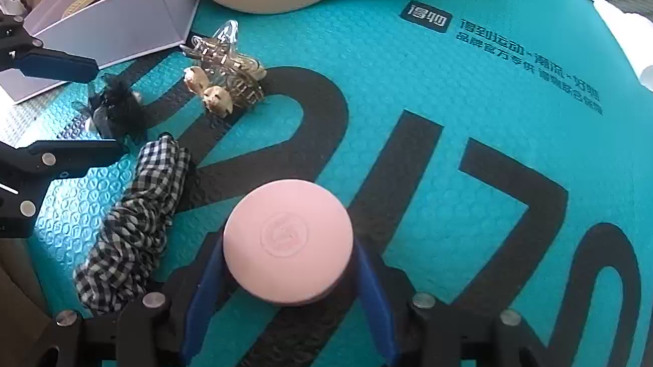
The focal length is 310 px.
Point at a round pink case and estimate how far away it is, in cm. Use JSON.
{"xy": [287, 238], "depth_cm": 11.1}
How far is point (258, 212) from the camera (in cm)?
11.7
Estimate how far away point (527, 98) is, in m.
0.155
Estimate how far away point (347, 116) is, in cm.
16.3
